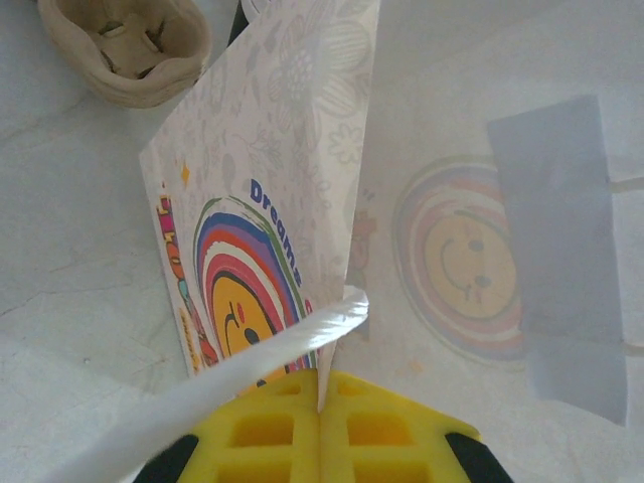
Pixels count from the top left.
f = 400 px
Along the camera's viewing axis, the spot at (22,60) is 31.6 centimeters out.
Looking through the camera, the pulp cup carrier at (126,50) is about 32.8 centimeters away.
In camera coordinates, the spot at (56,139) has a depth of 31.5 centimeters.
